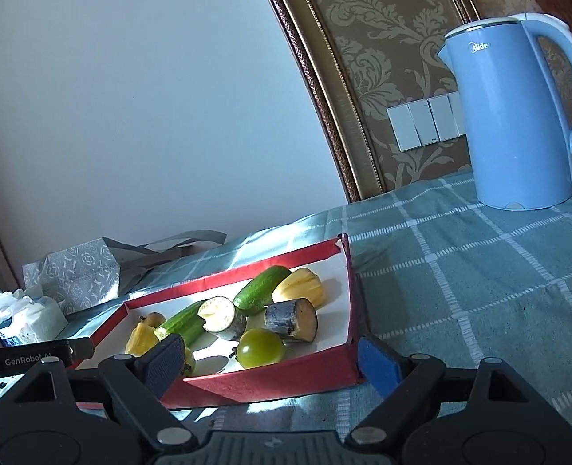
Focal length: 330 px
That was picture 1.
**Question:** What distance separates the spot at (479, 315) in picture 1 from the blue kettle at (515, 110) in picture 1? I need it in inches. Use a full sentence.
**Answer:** The estimated distance from the blue kettle at (515, 110) in picture 1 to the spot at (479, 315) in picture 1 is 10.0 inches.

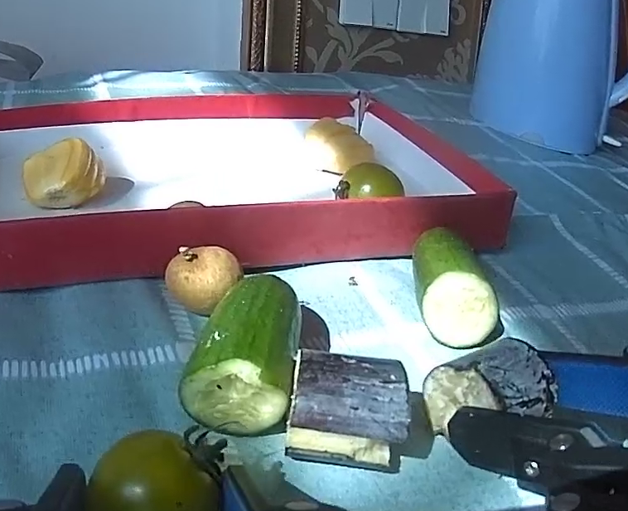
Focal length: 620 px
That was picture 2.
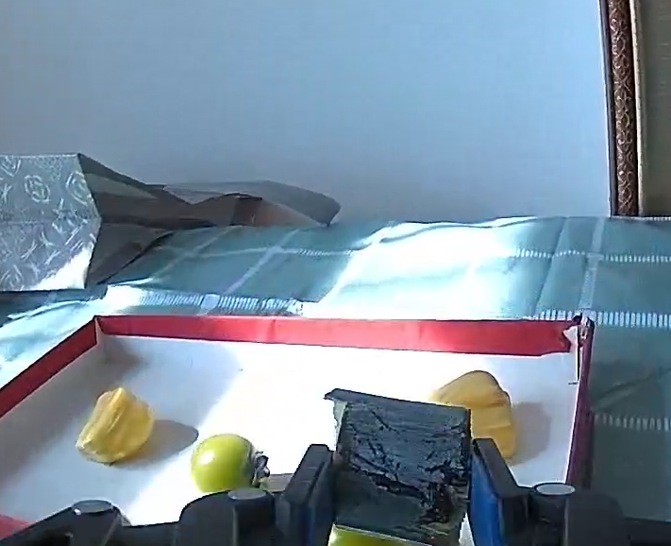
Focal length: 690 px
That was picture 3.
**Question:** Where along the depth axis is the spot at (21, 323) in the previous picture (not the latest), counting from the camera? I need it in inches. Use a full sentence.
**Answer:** The distance from the camera to the spot at (21, 323) in the previous picture (not the latest) is 8.7 inches.

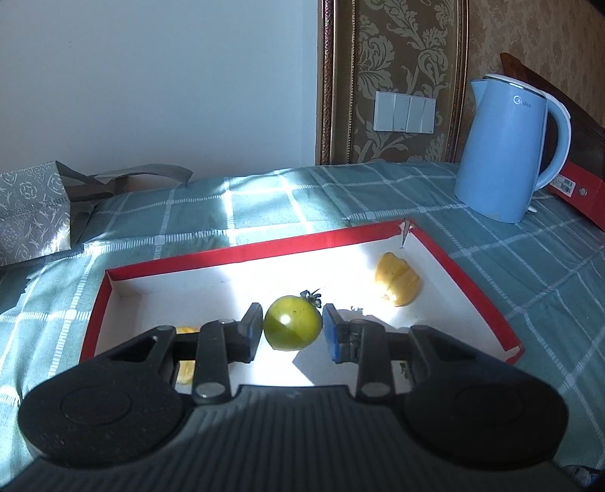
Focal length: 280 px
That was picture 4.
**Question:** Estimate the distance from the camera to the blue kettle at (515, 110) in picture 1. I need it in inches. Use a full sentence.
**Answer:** In camera coordinates, the blue kettle at (515, 110) in picture 1 has a depth of 11.7 inches.

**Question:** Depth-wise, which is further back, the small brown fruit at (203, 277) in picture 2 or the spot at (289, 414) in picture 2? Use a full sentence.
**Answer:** Measured from the camera, the farther of the small brown fruit at (203, 277) in picture 2 and the spot at (289, 414) in picture 2 is the small brown fruit at (203, 277) in picture 2.

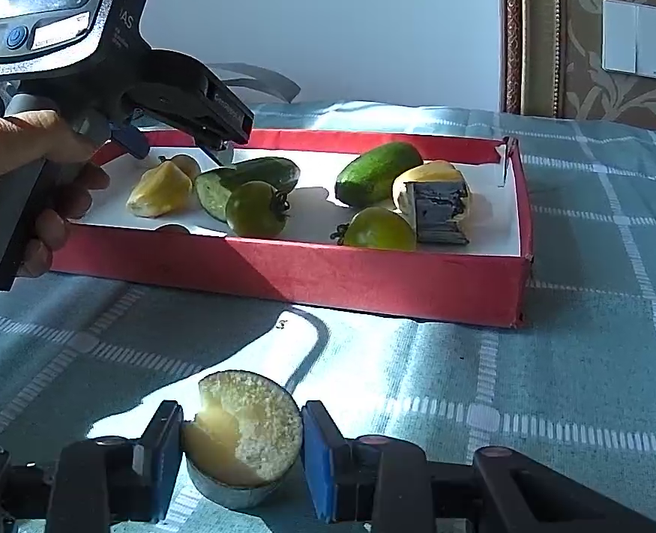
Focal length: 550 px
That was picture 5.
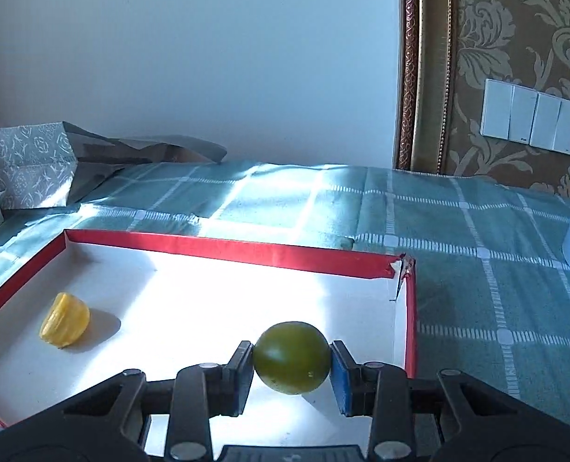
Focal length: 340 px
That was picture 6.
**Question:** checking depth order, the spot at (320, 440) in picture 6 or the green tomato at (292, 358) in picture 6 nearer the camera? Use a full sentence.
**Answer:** Weighing the spot at (320, 440) in picture 6 against the green tomato at (292, 358) in picture 6 for camera distance, the nearer is the green tomato at (292, 358) in picture 6.

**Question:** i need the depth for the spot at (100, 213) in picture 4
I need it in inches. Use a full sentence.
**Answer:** From where the picture was taken, the spot at (100, 213) in picture 4 is about 14.2 inches away.

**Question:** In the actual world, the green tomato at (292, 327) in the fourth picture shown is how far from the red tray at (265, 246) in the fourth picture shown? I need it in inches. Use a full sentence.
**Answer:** Measured in 3D, the distance from the green tomato at (292, 327) in the fourth picture shown to the red tray at (265, 246) in the fourth picture shown is 5.3 inches.

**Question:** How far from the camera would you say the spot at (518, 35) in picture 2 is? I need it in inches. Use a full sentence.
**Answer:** The z-distance from the camera to the spot at (518, 35) in picture 2 is 22.7 inches.

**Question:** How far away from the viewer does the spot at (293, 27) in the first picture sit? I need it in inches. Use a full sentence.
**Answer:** Looking through the camera, the spot at (293, 27) in the first picture is about 21.8 inches away.

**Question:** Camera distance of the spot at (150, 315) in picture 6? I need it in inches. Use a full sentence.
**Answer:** The z-distance from the camera to the spot at (150, 315) in picture 6 is 9.2 inches.

